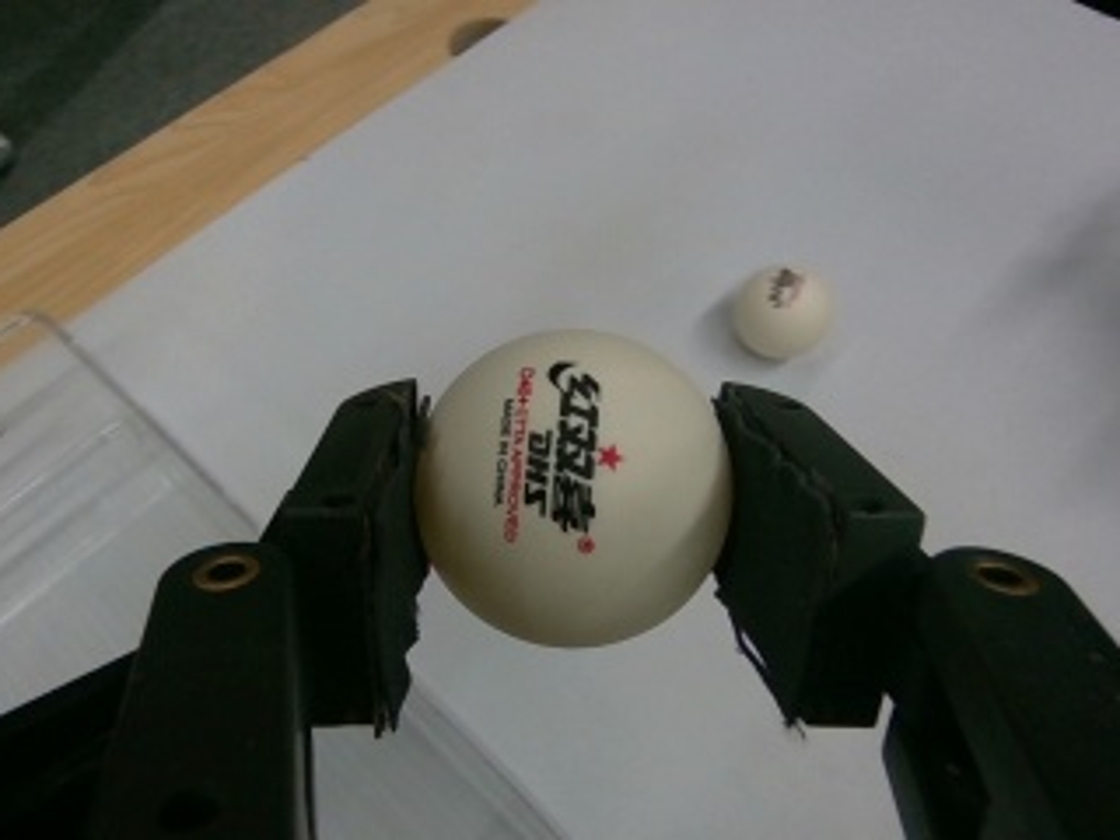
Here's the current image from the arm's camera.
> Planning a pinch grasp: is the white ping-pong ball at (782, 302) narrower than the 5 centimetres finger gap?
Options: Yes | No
Yes
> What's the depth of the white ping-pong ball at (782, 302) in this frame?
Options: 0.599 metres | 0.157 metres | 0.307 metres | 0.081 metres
0.307 metres
